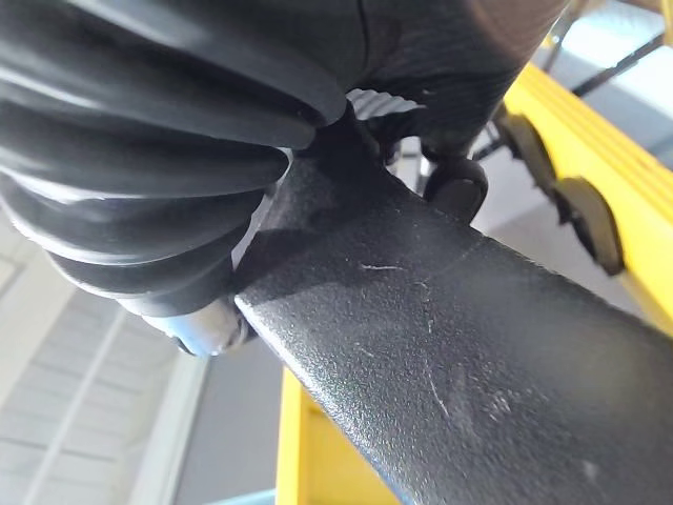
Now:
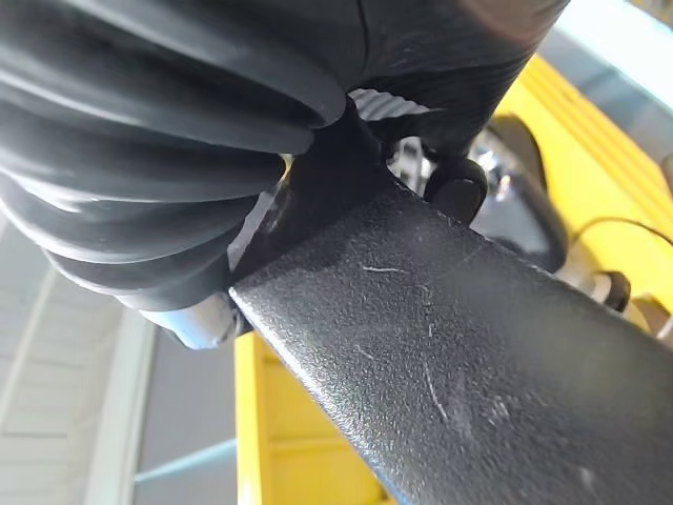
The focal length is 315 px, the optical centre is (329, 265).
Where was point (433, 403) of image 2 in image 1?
moved
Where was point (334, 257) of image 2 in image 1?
moved
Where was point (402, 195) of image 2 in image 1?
on the gripper
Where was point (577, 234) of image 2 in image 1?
[654, 300]
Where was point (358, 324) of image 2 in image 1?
moved
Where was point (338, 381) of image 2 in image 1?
moved
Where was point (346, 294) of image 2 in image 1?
moved
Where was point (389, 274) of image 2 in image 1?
moved
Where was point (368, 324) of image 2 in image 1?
moved
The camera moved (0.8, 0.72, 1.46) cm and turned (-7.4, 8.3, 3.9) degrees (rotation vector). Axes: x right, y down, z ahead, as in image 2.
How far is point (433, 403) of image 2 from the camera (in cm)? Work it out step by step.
Match in image 1: it moved, so can't triangulate
Depth ~ 5.9 cm
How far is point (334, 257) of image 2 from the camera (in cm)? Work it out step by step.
Match in image 1: it moved, so can't triangulate
Depth ~ 7.2 cm
